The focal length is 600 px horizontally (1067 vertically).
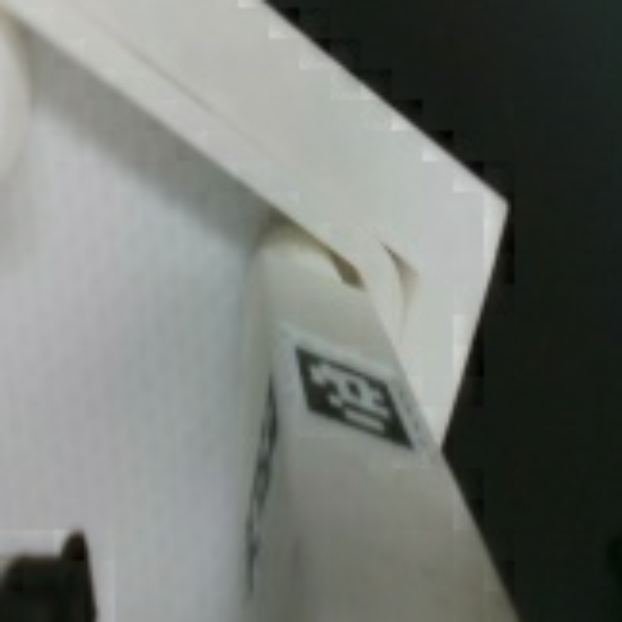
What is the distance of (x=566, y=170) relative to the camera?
0.684ft

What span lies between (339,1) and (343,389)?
96 mm

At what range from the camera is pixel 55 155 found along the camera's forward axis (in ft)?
0.605

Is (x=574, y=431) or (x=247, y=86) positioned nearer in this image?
(x=247, y=86)

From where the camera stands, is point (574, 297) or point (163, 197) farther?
point (574, 297)

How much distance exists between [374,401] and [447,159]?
2.87 inches

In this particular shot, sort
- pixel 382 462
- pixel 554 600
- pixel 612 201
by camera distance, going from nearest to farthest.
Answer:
1. pixel 382 462
2. pixel 612 201
3. pixel 554 600

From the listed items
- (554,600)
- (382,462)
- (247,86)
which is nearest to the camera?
(382,462)

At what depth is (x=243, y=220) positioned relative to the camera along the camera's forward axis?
0.195 meters

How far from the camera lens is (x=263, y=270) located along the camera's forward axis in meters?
0.171

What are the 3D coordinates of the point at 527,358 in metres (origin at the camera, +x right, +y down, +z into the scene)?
(0.077, 0.010, 0.217)

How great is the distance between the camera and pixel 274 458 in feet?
0.337

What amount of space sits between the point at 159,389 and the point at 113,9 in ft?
0.241

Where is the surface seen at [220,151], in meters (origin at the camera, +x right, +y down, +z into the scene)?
(-0.025, -0.025, 0.166)

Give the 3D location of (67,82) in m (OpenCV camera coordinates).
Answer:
(-0.074, -0.039, 0.182)

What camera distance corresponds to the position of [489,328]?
213 millimetres

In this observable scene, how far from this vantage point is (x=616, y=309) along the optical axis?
219mm

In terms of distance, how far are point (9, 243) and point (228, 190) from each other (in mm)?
68

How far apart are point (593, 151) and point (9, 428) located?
201mm

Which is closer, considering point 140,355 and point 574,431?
point 140,355

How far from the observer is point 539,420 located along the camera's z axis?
22.1cm

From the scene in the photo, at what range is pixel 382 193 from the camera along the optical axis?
0.174 meters
